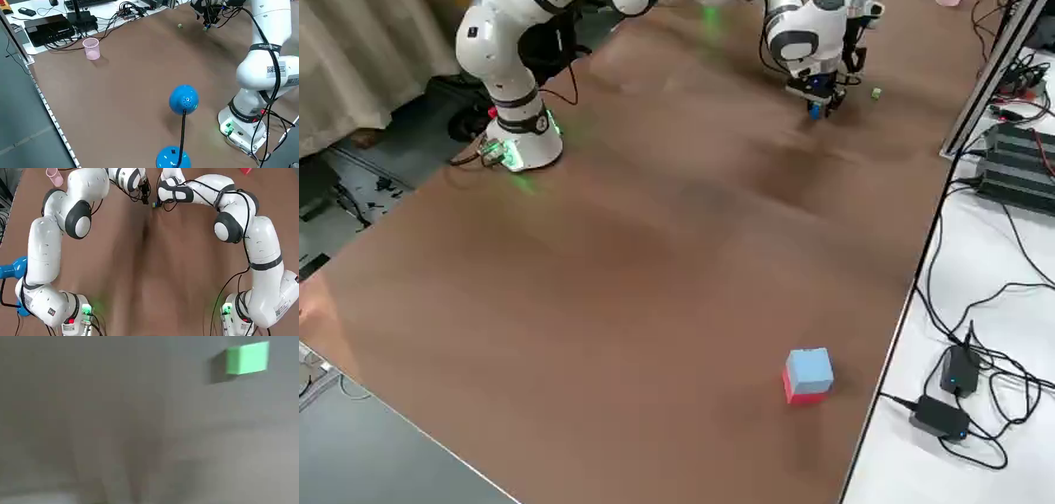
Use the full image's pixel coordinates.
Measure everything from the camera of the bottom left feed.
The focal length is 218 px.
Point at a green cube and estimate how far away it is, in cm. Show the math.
Location: (246, 358)
Opposite edges: (245, 344), (249, 372)
Size in pixels = √((249 - 245)² + (372 - 344)²) = 28 px
True size ≈ 2.1 cm
Depth = focal length × true size / size in pixels = 218 × 2.1 / 28 = 16.4 cm
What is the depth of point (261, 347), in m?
0.160
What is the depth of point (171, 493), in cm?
21.7
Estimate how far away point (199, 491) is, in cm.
21.8
